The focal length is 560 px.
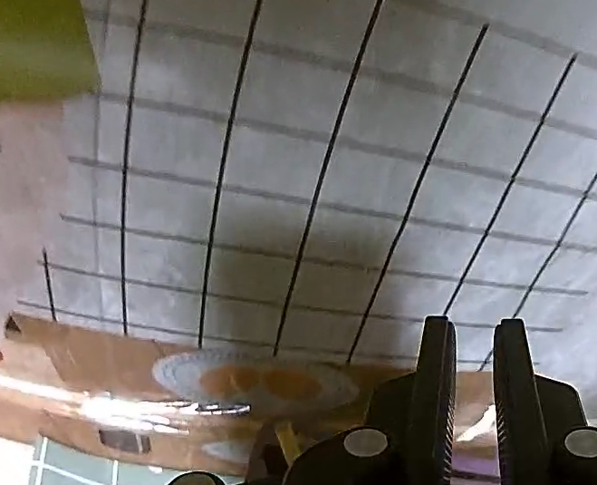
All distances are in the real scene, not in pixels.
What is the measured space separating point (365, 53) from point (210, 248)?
109 millimetres

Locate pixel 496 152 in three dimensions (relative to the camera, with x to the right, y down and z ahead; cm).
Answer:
(8.1, -3.7, 21.8)

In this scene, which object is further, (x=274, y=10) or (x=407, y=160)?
(x=407, y=160)

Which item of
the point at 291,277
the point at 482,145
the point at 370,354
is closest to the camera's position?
the point at 482,145

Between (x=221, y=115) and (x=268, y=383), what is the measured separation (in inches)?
6.29

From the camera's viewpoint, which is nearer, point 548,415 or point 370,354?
point 548,415

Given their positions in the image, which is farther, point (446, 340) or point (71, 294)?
point (71, 294)

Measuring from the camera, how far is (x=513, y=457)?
7.1 cm

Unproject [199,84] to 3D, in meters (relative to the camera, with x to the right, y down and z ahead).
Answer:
(-0.038, -0.056, 0.198)

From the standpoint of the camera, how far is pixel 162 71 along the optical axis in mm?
195

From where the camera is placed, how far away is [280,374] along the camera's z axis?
0.303 meters

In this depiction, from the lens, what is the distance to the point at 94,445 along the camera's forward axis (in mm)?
326

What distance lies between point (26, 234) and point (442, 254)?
0.196 meters

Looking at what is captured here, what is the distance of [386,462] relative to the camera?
73 millimetres

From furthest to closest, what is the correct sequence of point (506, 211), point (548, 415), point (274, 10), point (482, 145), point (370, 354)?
1. point (370, 354)
2. point (506, 211)
3. point (482, 145)
4. point (274, 10)
5. point (548, 415)

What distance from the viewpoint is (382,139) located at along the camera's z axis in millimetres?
214

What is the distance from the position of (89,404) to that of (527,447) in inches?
11.72

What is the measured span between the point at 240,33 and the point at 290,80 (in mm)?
25

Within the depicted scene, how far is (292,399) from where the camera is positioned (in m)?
0.316

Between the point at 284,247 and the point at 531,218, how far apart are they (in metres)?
0.113

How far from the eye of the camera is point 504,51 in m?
0.189

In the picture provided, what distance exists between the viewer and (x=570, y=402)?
8.3 centimetres

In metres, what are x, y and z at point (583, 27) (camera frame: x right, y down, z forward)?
(0.105, -0.082, 0.181)
